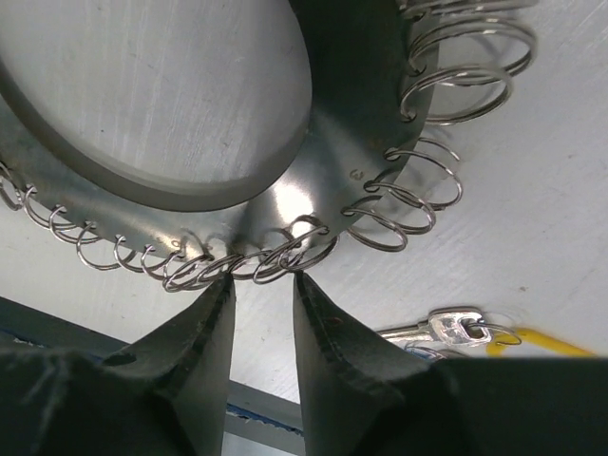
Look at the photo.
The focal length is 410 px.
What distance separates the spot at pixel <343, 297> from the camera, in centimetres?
Approximately 16.4cm.

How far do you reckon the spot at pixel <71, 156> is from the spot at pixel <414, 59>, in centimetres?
Approximately 10.3cm.

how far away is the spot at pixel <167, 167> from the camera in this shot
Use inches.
Approximately 4.8in.

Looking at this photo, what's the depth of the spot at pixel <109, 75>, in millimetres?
Approximately 100mm.

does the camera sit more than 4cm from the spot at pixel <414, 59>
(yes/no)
Yes.

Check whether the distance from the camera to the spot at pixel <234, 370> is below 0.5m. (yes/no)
Yes.

